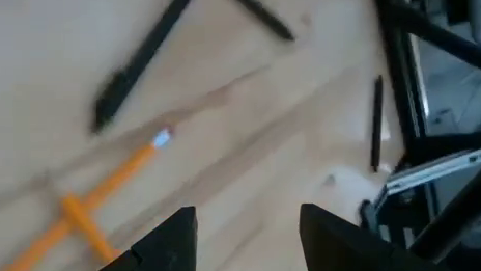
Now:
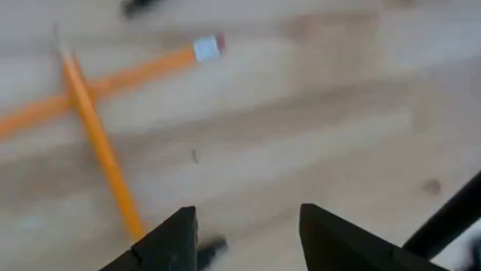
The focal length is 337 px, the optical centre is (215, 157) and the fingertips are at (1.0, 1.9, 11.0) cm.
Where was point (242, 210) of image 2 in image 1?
[214, 254]
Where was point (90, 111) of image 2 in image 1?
[89, 224]
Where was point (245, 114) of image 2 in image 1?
[199, 180]
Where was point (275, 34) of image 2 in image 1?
[206, 107]
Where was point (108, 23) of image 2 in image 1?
[80, 145]
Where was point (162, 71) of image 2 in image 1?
[131, 169]
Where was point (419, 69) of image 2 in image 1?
[305, 95]
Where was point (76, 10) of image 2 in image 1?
[51, 145]
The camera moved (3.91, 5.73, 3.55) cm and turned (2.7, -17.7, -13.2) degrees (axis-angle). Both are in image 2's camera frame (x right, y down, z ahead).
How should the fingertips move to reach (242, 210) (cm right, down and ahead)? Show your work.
Match in image 1: (214, 254)
Lens distortion: small
Without the rotation = (214, 254) rotated by (-2.7, 17.7, 13.2) degrees = (295, 285)
Shift in y = 285 - 210 = 75 px
Pixels from centre = 285 - 157 = 128 px
Depth = (focal length * move down - pixels from centre * move ahead) / shift = (337 * 5.73 - 128 * 3.55) / 75 = (1931.01 - 454.4) / 75 = 1476.61 / 75 = 19.7 cm
Right of the camera = (x - centre x) * depth / focal length = (242 - 215) * 19.7 / 337 = 1.6 cm
Down from the camera = (y - centre y) * depth / focal length = (210 - 157) * 19.7 / 337 = 3.1 cm
Offset = (right, down, depth) - fingertips = (1.6, 3.1, 19.7) - (1.0, 1.9, 11.0) = (0.6, 1.2, 8.7) cm
Between the fingers? no
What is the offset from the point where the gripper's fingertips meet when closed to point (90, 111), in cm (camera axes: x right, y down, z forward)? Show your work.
Match in image 1: (89, 224)
Lens distortion: small
Without the rotation = (89, 224) rotated by (-2.7, 17.7, 13.2) degrees = (184, 218)
Shift in y = 218 - 111 = 107 px
Pixels from centre = 218 - 157 = 61 px
Depth = (focal length * move down - pixels from centre * move ahead) / shift = (337 * 5.73 - 61 * 3.55) / 107 = (1931.01 - 216.55) / 107 = 1714.46 / 107 = 16.0 cm
Right of the camera = (x - centre x) * depth / focal length = (90 - 215) * 16.0 / 337 = -5.9 cm
Down from the camera = (y - centre y) * depth / focal length = (111 - 157) * 16.0 / 337 = -2.2 cm
Offset = (right, down, depth) - fingertips = (-5.9, -2.2, 16.0) - (1.0, 1.9, 11.0) = (-6.9, -4.1, 5.0) cm
Between the fingers? no
